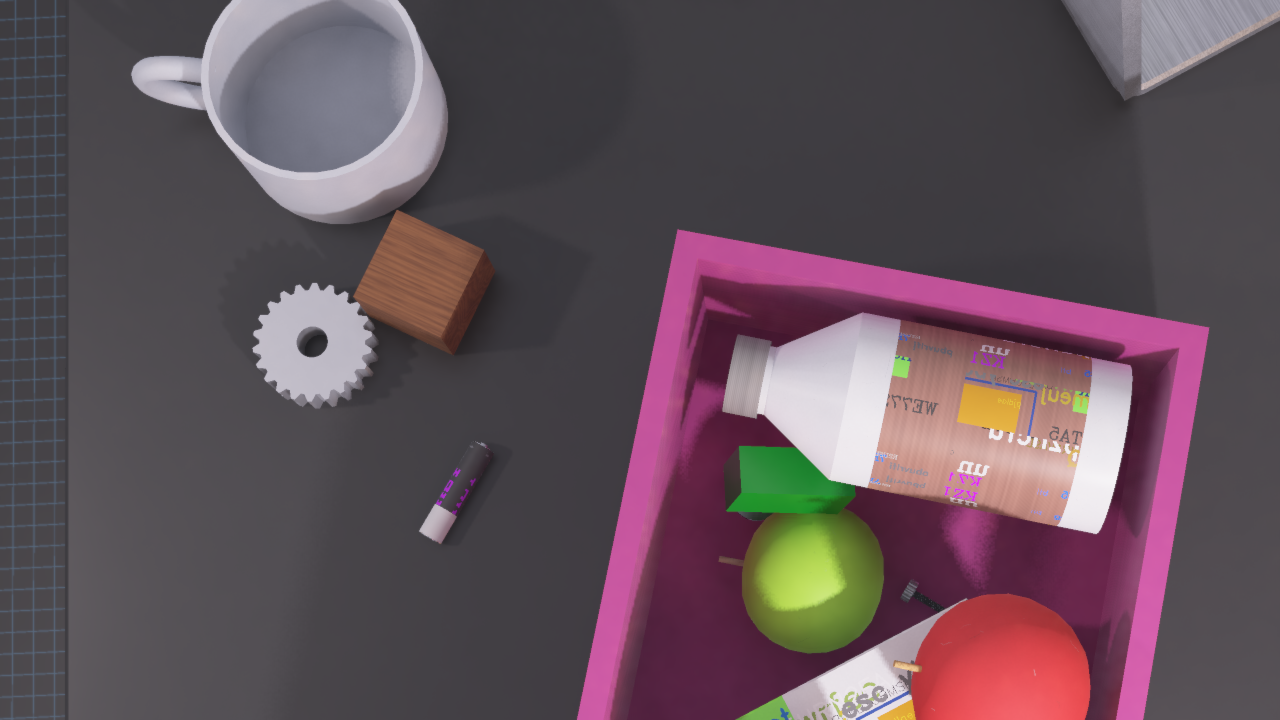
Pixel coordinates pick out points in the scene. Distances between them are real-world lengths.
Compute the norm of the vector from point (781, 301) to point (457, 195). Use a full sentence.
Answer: The direct distance between point (781, 301) and point (457, 195) works out to 16.6 cm.
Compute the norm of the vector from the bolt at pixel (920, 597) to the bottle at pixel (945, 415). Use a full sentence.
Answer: The direct distance between the bolt at pixel (920, 597) and the bottle at pixel (945, 415) works out to 13.3 cm.
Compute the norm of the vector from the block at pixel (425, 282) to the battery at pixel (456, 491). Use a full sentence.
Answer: The direct distance between the block at pixel (425, 282) and the battery at pixel (456, 491) works out to 8.8 cm.
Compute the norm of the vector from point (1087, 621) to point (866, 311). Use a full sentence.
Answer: The direct distance between point (1087, 621) and point (866, 311) works out to 16.4 cm.
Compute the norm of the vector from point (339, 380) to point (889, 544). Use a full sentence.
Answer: The direct distance between point (339, 380) and point (889, 544) works out to 23.7 cm.
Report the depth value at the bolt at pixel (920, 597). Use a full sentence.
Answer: In this image, the depth of the bolt at pixel (920, 597) is roughly 105.7 cm.
